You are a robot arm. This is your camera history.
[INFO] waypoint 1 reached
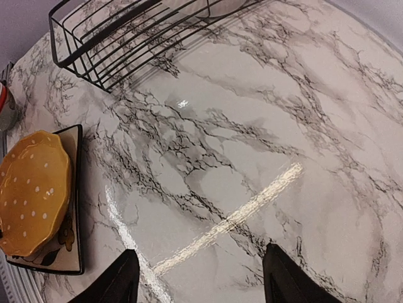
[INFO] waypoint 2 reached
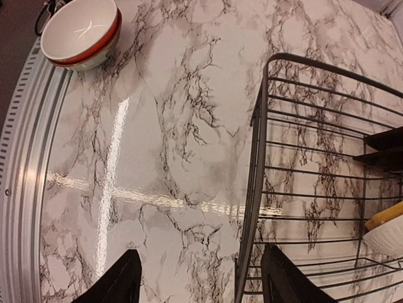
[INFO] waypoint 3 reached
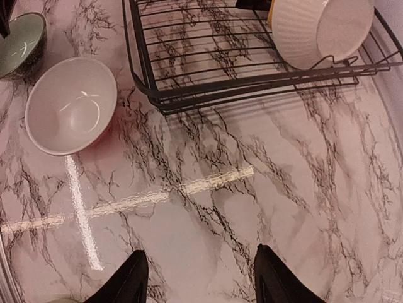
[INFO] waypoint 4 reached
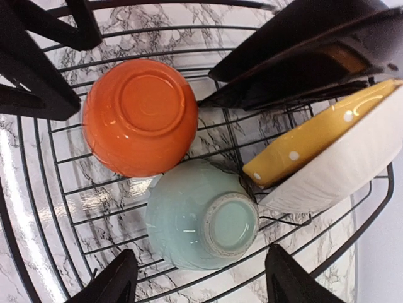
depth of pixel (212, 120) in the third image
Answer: That's 27.2 centimeters.
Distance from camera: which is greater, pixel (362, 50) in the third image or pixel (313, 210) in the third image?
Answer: That would be pixel (362, 50) in the third image.
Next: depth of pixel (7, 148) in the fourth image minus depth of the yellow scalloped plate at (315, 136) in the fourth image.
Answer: Pixel (7, 148) in the fourth image sits 5.2 centimeters further back.
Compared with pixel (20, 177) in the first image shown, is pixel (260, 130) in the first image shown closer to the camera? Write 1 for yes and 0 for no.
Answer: 1
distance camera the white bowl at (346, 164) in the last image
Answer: Depth: 12.2 centimeters.
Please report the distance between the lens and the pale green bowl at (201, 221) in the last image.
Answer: It's 16.4 centimeters away.
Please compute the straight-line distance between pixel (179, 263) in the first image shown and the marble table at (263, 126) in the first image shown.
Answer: Close to 17.9 centimeters.
